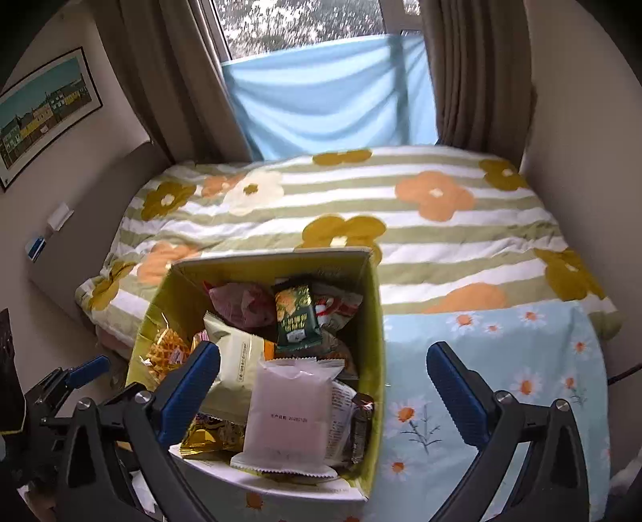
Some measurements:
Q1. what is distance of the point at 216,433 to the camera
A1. About 21.9 centimeters

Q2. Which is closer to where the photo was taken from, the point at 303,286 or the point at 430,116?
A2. The point at 303,286

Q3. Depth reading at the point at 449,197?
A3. About 73.6 centimeters

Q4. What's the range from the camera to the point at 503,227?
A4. About 62.1 centimeters

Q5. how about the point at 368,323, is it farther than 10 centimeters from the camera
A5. Yes

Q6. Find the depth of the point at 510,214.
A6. About 63.7 centimeters

